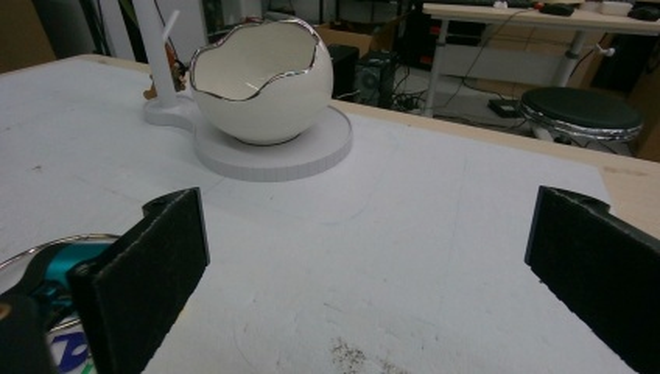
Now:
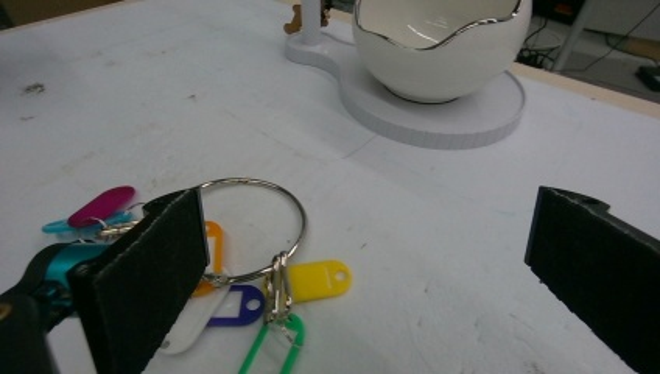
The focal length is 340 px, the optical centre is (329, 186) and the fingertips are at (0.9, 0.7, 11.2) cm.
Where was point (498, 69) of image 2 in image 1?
[316, 109]
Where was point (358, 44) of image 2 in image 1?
[198, 102]
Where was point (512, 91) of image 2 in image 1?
[342, 126]
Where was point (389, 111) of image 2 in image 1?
[234, 156]
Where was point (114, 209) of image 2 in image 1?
out of view
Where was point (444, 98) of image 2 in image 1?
[281, 139]
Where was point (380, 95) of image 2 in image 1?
[228, 144]
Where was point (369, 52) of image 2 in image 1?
[206, 108]
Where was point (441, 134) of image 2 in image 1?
[277, 169]
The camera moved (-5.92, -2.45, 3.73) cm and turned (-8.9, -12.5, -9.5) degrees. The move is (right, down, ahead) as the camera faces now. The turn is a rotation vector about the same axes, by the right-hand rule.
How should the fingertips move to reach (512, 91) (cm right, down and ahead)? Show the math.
Same point in image 1: (342, 126)
Lens distortion: small
Corrected for the turn = (342, 126) rotated by (8.9, 12.5, 9.5) degrees = (435, 76)
Parallax in x = 435 - 512 = -77 px
Pixels from centre = 435 - 329 = 106 px
Depth = (focal length × move right - pixels from centre × move ahead) / parallax = (340 × (-5.92) - 106 × 3.73) / (-77) = (-2012.8 - 395.38) / (-77) = -2408.18 / (-77) = 31.3 cm
Right of the camera ≈ 17.1 cm
Down from the camera ≈ -8.8 cm
From the fingertips = (right, down, depth) - fingertips = (17.1, -8.8, 31.3) - (0.9, 0.7, 11.2) = (16.2, -9.5, 20.1) cm
Between the fingers? no
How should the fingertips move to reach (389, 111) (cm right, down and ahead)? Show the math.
Same point in image 1: (234, 156)
Lens distortion: small
Corrected for the turn = (234, 156) rotated by (8.9, 12.5, 9.5) degrees = (319, 94)
Parallax in x = 319 - 389 = -70 px
Pixels from centre = 319 - 329 = -10 px
Depth = (focal length × move right - pixels from centre × move ahead) / parallax = (340 × (-5.92) - (-10) × 3.73) / (-70) = (-2012.8 - (-37.3)) / (-70) = -1975.5 / (-70) = 28.2 cm
Right of the camera = (x - centre x) × depth / focal length = (389 - 329) × 28.2 / 340 = 5.0 cm
Down from the camera = (y - centre y) × depth / focal length = (111 - 186) × 28.2 / 340 = -6.2 cm
From the fingertips = (right, down, depth) - fingertips = (5.0, -6.2, 28.2) - (0.9, 0.7, 11.2) = (4.1, -6.9, 17.0) cm
Between the fingers? no
